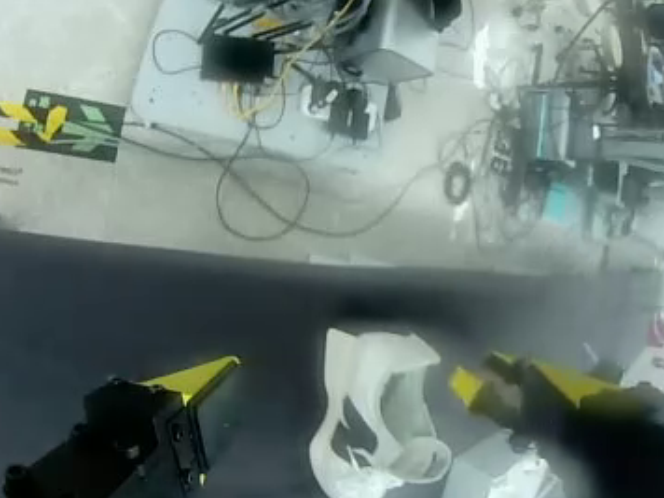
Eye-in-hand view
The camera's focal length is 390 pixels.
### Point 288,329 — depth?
40.5 cm

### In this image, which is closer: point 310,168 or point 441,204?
point 310,168

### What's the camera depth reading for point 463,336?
61.1 cm

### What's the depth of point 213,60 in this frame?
89.2 cm

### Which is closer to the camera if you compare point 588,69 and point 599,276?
point 599,276

